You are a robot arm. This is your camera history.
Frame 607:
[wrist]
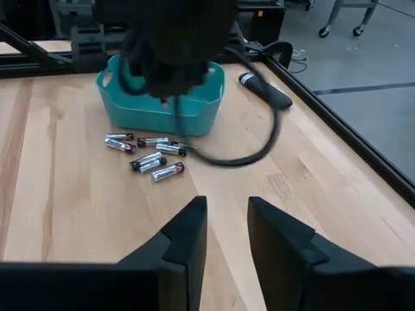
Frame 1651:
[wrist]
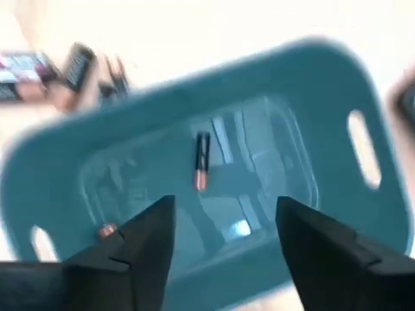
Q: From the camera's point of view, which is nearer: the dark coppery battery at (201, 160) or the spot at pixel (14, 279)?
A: The spot at pixel (14, 279)
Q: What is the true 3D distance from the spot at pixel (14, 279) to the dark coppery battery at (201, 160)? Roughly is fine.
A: 18 cm
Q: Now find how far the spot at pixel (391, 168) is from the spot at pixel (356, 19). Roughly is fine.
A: 14 cm
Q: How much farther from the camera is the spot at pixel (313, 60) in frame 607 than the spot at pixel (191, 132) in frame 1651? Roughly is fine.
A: 264 cm
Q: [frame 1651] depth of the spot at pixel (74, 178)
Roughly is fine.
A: 20 cm
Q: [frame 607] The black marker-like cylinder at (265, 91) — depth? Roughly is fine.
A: 59 cm
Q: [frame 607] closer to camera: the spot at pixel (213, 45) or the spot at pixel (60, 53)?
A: The spot at pixel (213, 45)
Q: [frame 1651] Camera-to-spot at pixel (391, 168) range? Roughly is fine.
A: 16 cm
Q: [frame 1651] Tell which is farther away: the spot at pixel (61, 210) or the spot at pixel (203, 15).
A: The spot at pixel (203, 15)
